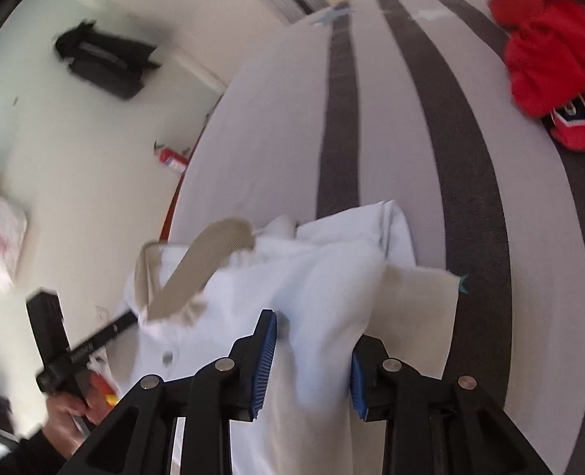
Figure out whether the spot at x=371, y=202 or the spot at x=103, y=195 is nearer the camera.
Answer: The spot at x=371, y=202
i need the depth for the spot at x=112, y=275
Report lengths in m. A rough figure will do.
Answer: About 1.2 meters
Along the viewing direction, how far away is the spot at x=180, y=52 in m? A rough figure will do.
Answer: About 1.5 meters
